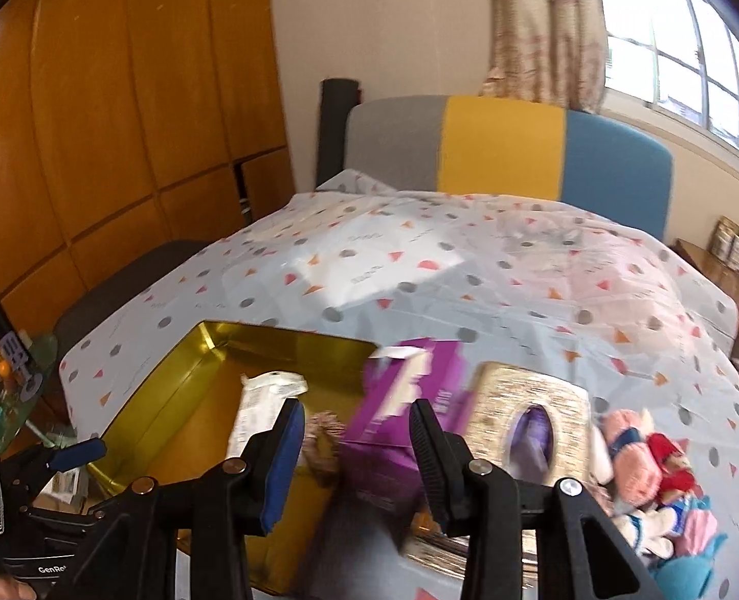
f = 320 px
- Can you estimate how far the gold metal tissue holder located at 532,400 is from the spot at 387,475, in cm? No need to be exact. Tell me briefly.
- Roughly 13 cm in a straight line.
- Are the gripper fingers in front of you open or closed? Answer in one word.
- Open
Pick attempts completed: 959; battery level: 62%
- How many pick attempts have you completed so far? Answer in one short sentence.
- I have completed 959 pick attempts.
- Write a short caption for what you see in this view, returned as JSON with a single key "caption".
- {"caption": "Black gripper fingers in front of a bed with a gold tray, a purple box and a pile of plush toys"}
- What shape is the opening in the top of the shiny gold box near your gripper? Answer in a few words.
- A rounded oval
